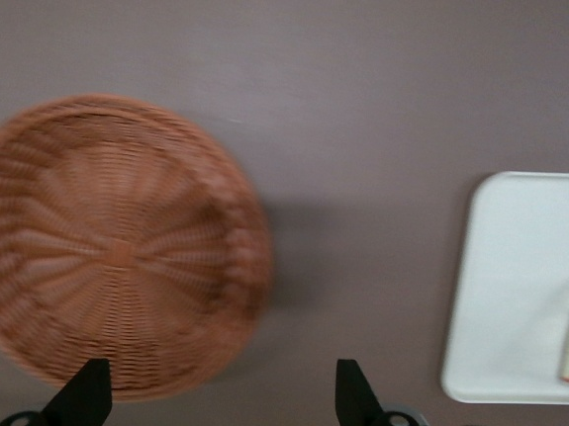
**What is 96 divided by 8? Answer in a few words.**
It's 12.

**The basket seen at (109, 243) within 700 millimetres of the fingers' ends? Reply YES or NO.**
YES

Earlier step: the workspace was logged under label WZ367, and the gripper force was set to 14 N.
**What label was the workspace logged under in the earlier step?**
The workspace was logged under label WZ367.

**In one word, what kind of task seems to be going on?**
Manipulation

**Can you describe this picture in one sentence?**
A robot's wrist camera looks down on a grey-brown surface with a round woven object on the left and part of a pale, round-cornered item on the right, with dark gripper tips along the bottom edge.

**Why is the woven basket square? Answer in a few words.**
It isn't square; it's round.

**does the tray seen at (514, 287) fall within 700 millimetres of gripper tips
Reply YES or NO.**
YES

